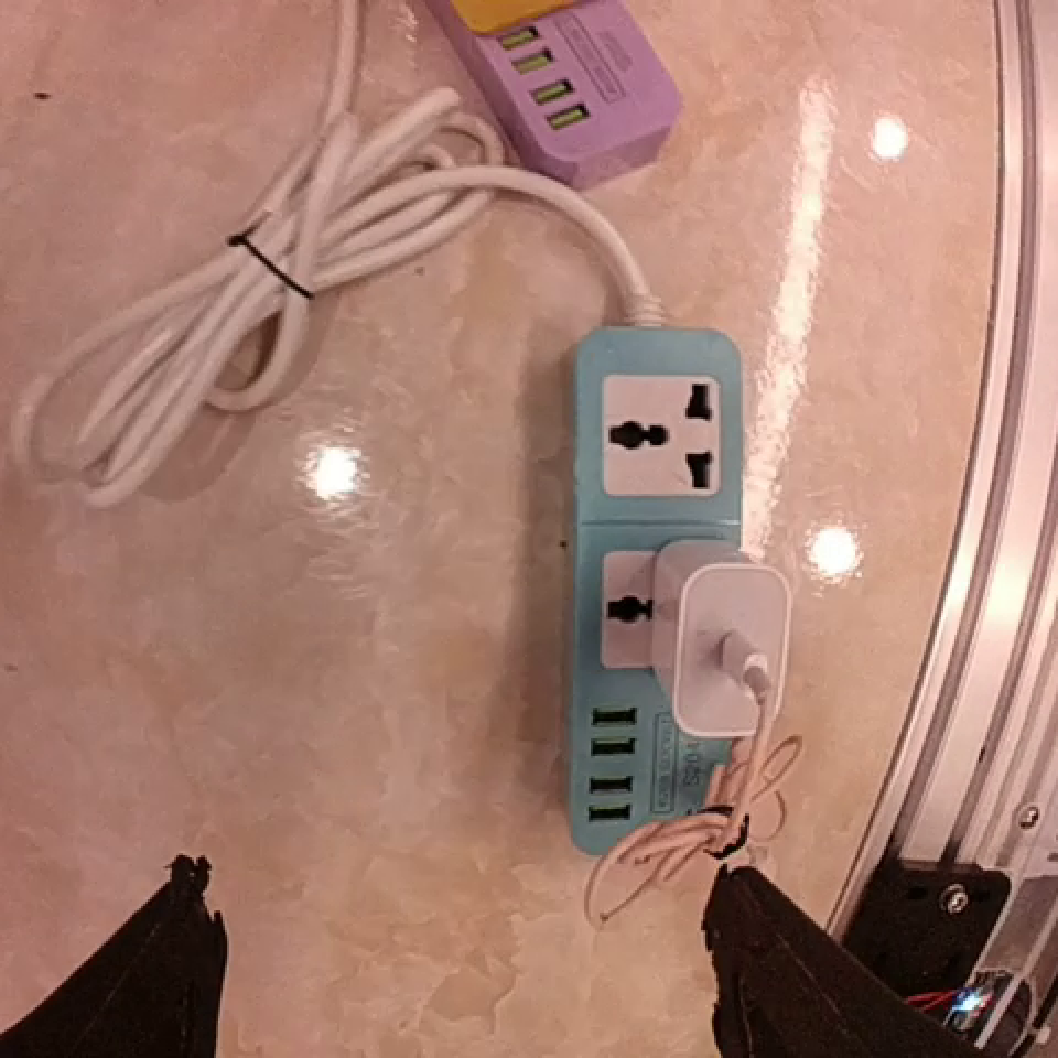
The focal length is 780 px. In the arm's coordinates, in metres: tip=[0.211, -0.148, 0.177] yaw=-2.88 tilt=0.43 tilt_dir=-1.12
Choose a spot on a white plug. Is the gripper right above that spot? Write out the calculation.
White plug: at (721, 622)
Where the gripper would land: (502, 670)
Error right in the image ≈ 0.054 m
Error up in the image ≈ 0.025 m
Image right, in the arm's axes = (cos(yaw), sin(yaw)) = (cos(-2.88), sin(-2.88)) = (-0.966, -0.259)
Image up, in the arm's axes = (-sin(yaw), cos(yaw)) = (0.259, -0.966)
Move = error right × image right + error up × image up = 0.054 × (-0.966, -0.259) + 0.025 × (0.259, -0.966) = (-0.046, -0.038) m
Target = tip + move = (0.211, -0.148) + (-0.046, -0.038) = (0.165, -0.186) m
Distance to move = √((-0.046)² + (-0.038)²) = 0.060 m
Lined up (within 0.02 m)? 0.060 ≥ 0.02, so no
